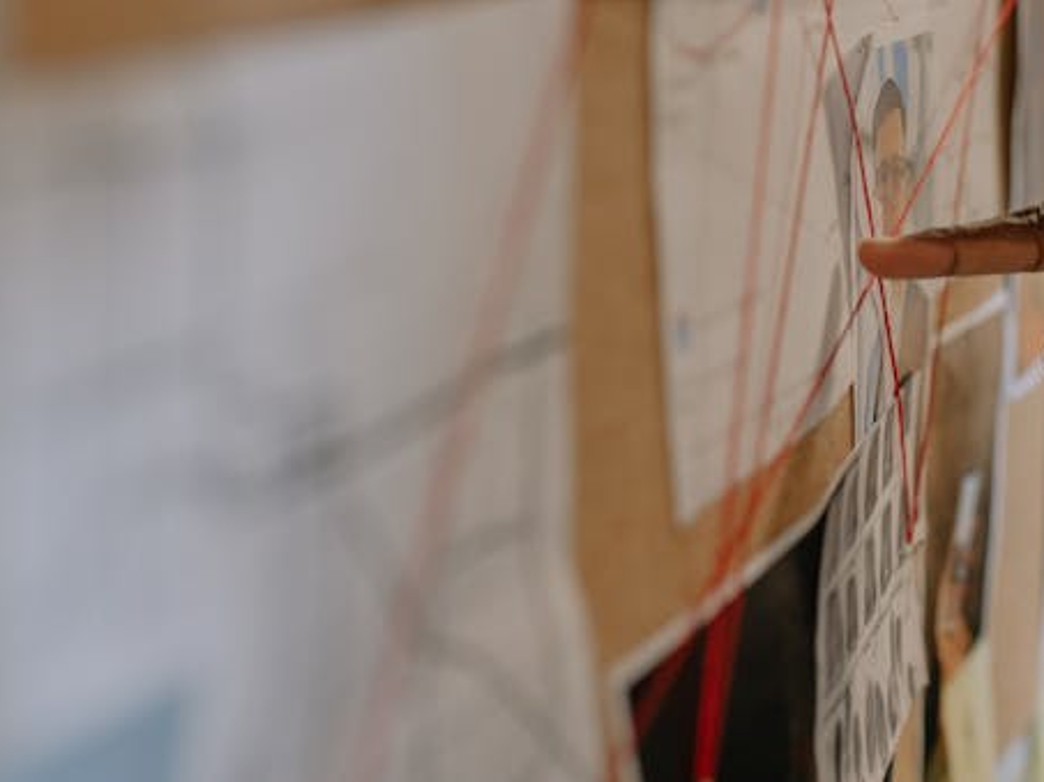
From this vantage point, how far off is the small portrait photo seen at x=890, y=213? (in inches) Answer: 45.3 inches
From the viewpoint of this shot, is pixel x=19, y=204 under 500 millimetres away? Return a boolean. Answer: False
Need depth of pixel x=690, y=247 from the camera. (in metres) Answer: 0.969 metres
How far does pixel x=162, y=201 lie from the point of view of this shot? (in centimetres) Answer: 77.3 centimetres
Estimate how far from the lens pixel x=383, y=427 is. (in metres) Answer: 0.831 metres
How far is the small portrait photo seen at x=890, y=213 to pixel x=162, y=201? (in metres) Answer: 0.421 metres
